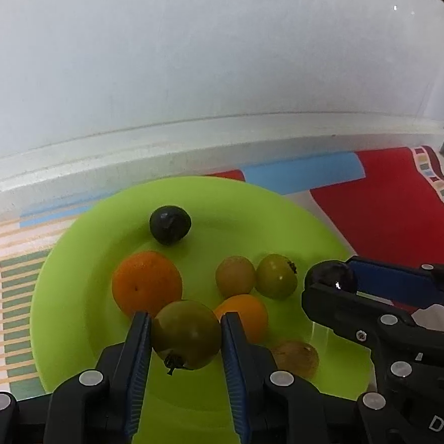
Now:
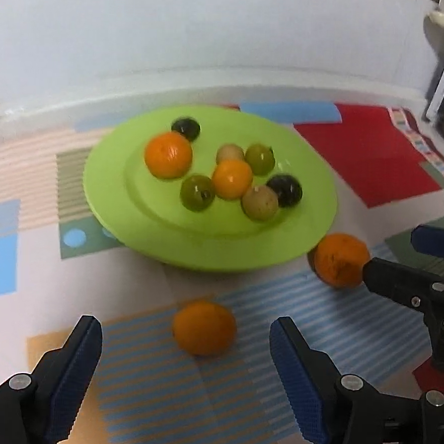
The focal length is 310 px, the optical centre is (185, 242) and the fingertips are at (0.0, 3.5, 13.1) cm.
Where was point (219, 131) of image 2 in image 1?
[217, 226]
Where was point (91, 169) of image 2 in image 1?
[42, 294]
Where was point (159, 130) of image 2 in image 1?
[133, 225]
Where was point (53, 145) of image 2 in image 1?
out of view
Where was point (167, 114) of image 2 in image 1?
[144, 197]
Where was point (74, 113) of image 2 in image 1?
[18, 198]
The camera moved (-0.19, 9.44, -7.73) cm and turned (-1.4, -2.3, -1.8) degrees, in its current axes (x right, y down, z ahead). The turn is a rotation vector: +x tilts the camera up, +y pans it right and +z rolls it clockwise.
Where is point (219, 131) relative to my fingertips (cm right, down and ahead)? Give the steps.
Match in image 1: (217, 226)
Lens distortion: small
With the camera's turn undone = (217, 226) rotated by (1.4, 2.3, 1.8) degrees = (230, 220)
Parallax in y = 220 - 131 = 89 px
Pixels from centre = 220 - 242 = -22 px
Depth = (focal length * move down - pixels from centre * move ahead) / parallax = (310 * 9.44 - (-22) * (-7.73)) / 89 = (2926.4 - 170.06) / 89 = 2756.34 / 89 = 31.0 cm
Right of the camera ≈ 3.6 cm
Down from the camera ≈ -11.6 cm
From the fingertips = (right, down, depth) - fingertips = (3.6, -11.6, 31.0) - (0.0, 3.5, 13.1) = (3.6, -15.1, 17.9) cm
Between the fingers? no
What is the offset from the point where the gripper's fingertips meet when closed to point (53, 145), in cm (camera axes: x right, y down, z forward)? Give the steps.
Match in image 1: out of view, so can't triangulate
Estimated depth ≈ 29.0 cm
Right of the camera ≈ -13.8 cm
Down from the camera ≈ -10.1 cm
From the fingertips = (right, down, depth) - fingertips = (-13.8, -10.1, 29.0) - (0.0, 3.5, 13.1) = (-13.8, -13.6, 15.9) cm
Between the fingers? no
